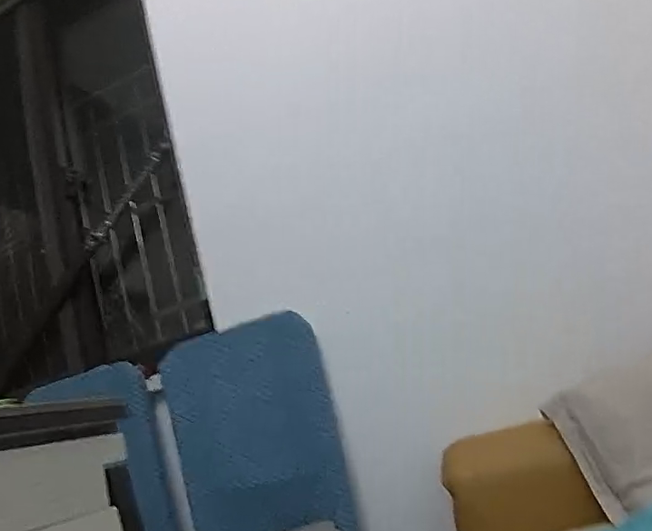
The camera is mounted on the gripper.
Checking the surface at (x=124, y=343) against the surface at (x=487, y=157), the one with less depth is the surface at (x=487, y=157).
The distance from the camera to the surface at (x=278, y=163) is 4.9 feet.
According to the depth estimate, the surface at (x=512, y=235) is 4.3 feet from the camera.
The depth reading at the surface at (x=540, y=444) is 3.7 feet.
